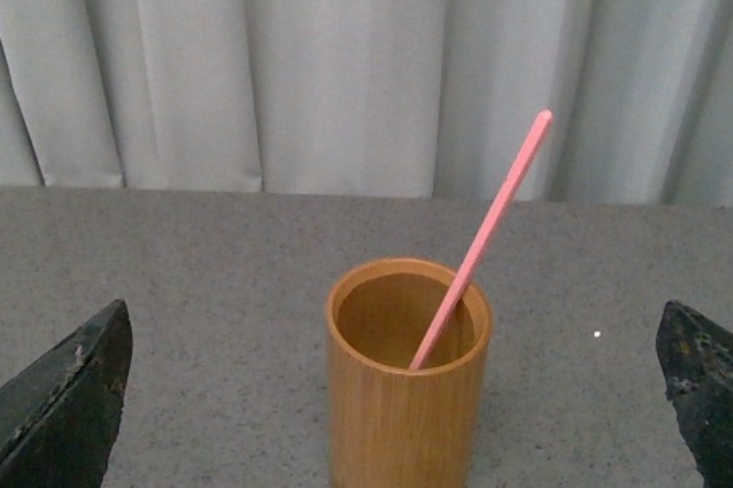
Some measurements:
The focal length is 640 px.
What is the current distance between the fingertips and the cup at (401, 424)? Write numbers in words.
Twenty-two centimetres
